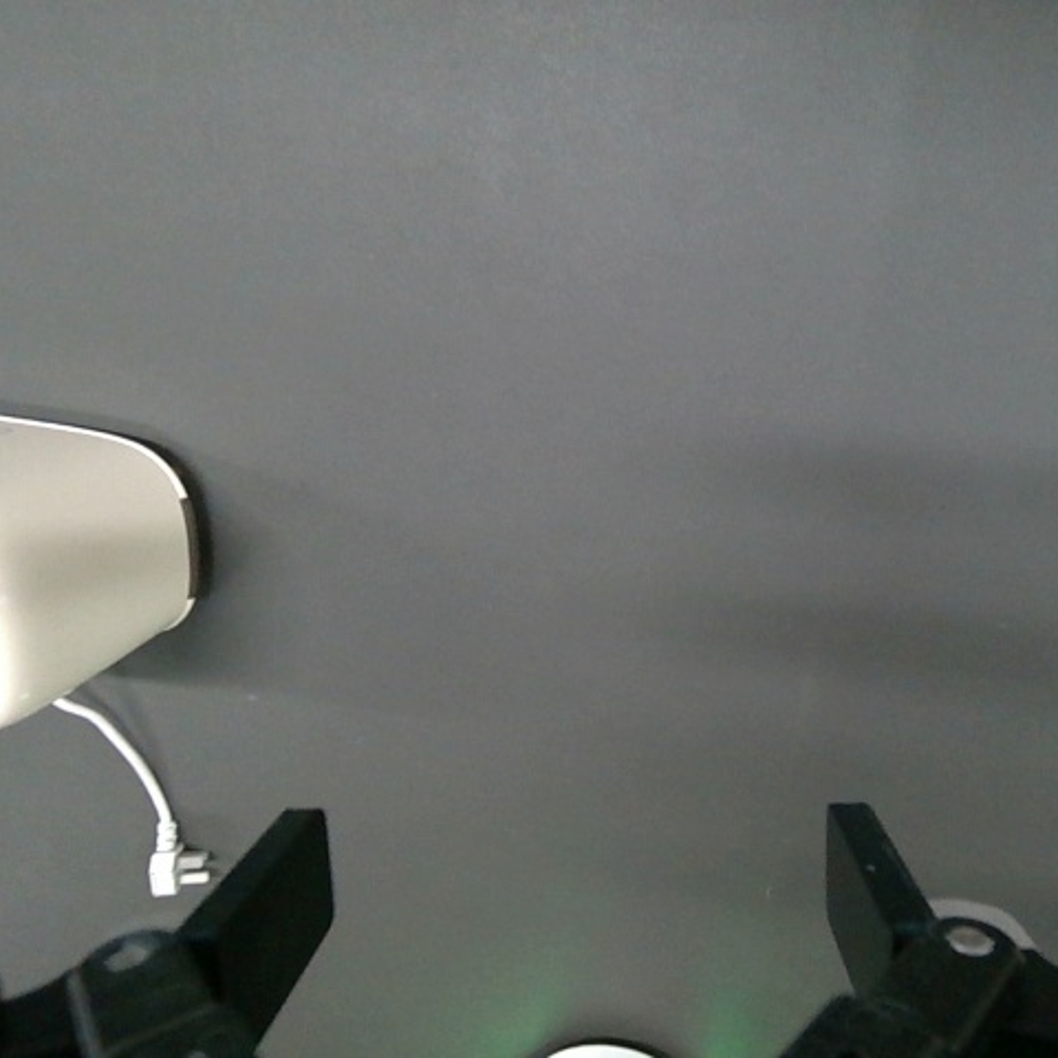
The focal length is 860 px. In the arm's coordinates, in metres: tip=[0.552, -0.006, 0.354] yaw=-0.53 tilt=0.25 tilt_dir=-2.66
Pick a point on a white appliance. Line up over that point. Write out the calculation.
White appliance: at (34, 583)
Spot straight below the gripper: (697, 463)
Gap right in the image: about -0.321 m
Gap up in the image: about -0.032 m
Image right, in the arm's axes = (cos(yaw), sin(yaw)) = (cos(-0.53), sin(-0.53)) = (0.863, -0.506)
Image up, in the arm's axes = (-sin(yaw), cos(yaw)) = (0.506, 0.863)
Move = gap right * image right + gap up * image up = -0.321 * (0.863, -0.506) + (-0.032) * (0.506, 0.863) = (-0.293, 0.135) m
New position = tip + move = (0.552, -0.006) + (-0.293, 0.135) = (0.259, 0.129) m
Length of the move = sqrt((-0.293)^2 + 0.135^2) = 0.323 m
Lined up to begin with (within 0.02 m)? 0.323 >= 0.02, so no
